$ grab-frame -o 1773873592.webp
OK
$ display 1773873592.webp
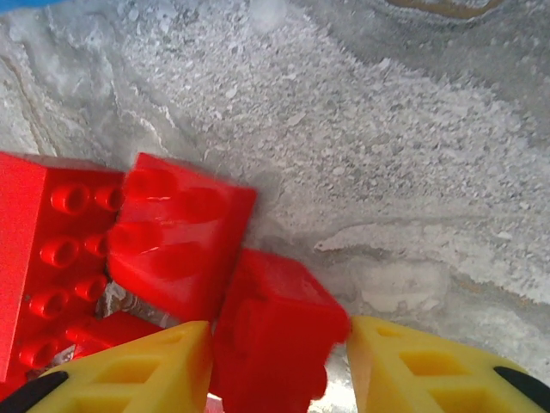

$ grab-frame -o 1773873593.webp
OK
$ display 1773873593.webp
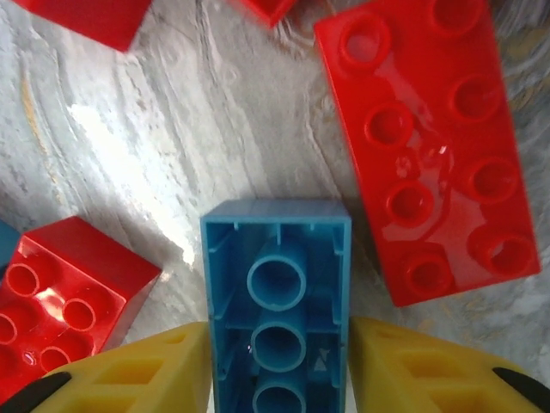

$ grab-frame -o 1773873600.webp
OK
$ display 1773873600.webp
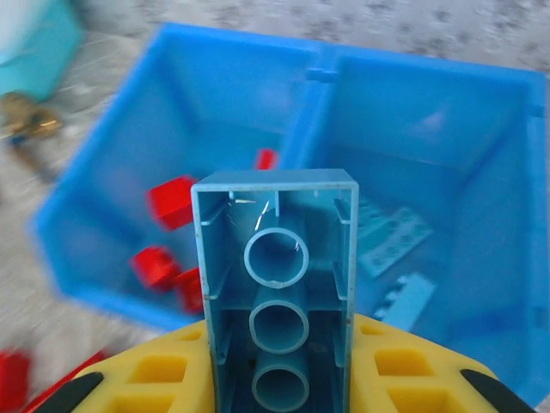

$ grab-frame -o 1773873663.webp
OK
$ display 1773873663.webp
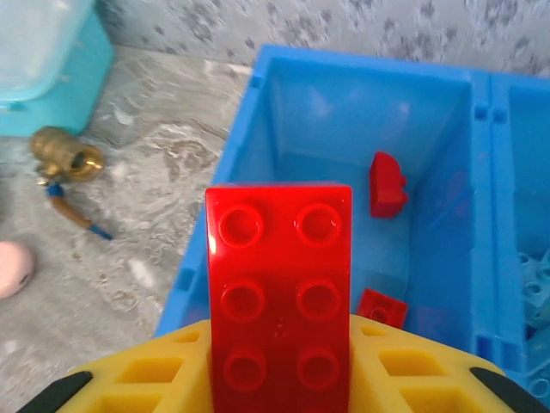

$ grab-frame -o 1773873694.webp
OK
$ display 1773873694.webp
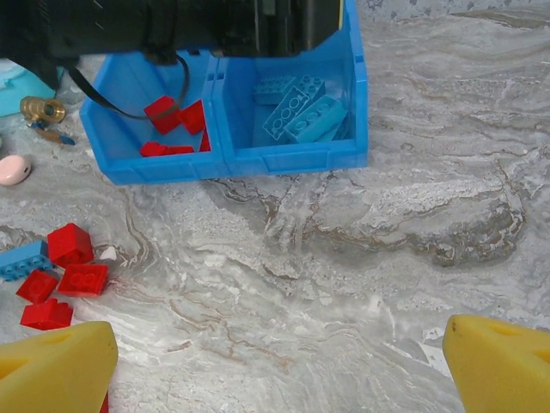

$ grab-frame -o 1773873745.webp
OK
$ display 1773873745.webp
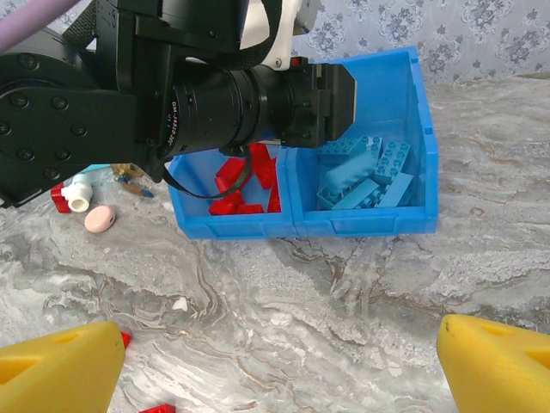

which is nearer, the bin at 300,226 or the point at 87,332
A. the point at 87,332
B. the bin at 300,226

A. the point at 87,332

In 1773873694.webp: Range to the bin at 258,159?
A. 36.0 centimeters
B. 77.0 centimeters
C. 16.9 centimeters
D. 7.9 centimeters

A. 36.0 centimeters

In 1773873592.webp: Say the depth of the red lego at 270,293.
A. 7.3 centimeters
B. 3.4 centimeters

A. 7.3 centimeters

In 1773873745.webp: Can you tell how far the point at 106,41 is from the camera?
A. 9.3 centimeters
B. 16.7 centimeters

B. 16.7 centimeters

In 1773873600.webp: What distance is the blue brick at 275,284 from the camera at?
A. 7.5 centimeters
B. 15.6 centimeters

A. 7.5 centimeters

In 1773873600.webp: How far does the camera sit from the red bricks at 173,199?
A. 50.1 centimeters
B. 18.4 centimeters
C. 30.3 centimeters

C. 30.3 centimeters

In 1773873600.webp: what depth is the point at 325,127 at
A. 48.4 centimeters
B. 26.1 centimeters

B. 26.1 centimeters

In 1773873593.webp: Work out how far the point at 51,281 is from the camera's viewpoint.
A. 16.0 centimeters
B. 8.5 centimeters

B. 8.5 centimeters

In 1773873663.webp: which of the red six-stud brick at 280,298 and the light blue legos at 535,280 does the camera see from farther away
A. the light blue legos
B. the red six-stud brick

A. the light blue legos

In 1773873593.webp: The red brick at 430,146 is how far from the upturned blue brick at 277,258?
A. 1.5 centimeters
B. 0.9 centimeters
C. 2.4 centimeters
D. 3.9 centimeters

D. 3.9 centimeters

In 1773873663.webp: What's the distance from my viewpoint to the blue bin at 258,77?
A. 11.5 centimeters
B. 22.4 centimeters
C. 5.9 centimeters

B. 22.4 centimeters

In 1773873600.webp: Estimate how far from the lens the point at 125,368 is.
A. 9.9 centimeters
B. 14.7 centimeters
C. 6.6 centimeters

C. 6.6 centimeters

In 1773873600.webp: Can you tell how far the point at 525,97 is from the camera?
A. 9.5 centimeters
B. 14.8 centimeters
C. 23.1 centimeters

C. 23.1 centimeters

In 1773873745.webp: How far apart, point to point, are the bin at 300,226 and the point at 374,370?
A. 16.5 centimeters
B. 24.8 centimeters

A. 16.5 centimeters

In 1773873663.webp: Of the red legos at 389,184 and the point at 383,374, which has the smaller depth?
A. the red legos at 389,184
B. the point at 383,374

B. the point at 383,374

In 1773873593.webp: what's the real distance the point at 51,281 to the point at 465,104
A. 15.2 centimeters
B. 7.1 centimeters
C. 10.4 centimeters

C. 10.4 centimeters

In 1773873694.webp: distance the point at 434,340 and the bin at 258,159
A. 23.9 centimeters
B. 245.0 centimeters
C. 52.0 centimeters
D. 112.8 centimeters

A. 23.9 centimeters

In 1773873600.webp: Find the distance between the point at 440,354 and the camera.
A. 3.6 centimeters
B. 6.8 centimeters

B. 6.8 centimeters

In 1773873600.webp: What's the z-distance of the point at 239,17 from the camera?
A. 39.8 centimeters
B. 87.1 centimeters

A. 39.8 centimeters

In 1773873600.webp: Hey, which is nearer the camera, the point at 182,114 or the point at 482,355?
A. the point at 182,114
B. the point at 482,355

B. the point at 482,355

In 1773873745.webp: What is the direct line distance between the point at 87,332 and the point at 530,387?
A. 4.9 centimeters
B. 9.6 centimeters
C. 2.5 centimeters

B. 9.6 centimeters

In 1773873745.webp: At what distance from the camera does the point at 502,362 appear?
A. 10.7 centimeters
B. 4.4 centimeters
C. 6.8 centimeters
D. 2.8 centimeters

C. 6.8 centimeters

